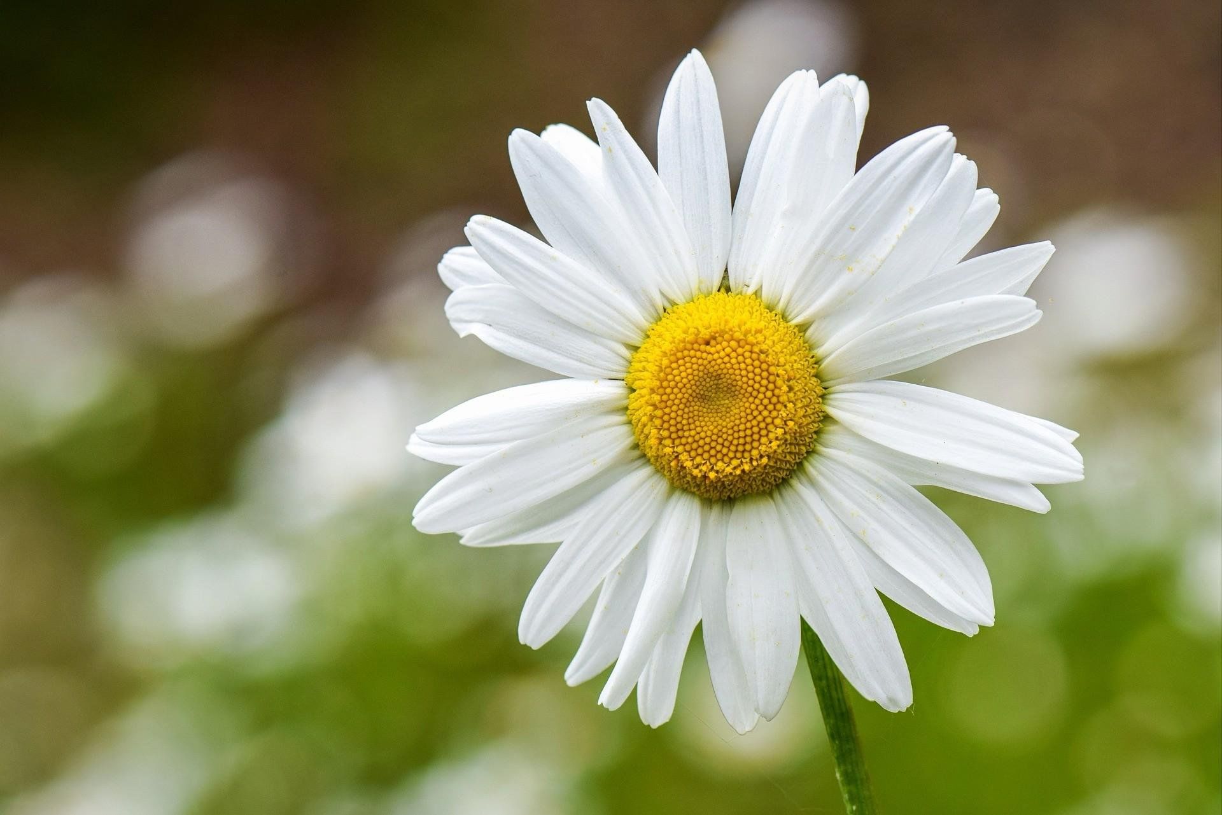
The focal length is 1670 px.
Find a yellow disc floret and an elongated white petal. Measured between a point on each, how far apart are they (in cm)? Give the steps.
Yellow disc floret: pixel (725, 395), depth ≈ 13.3 cm
Elongated white petal: pixel (956, 430), depth ≈ 12.3 cm
Difference across the image ≈ 1.7 cm
Depth difference = 13.3 − 12.3 = 1.0 cm
Straight-line distance = √(difference across the image² + depth difference²) = √(1.7² + 1.0²) = 2.0 cm
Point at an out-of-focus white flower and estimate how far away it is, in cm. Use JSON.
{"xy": [199, 590], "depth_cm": 34.3}
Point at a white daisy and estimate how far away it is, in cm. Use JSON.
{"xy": [736, 394], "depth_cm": 13.2}
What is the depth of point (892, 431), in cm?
12.5
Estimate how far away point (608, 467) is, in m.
0.135
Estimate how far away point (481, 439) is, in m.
0.132
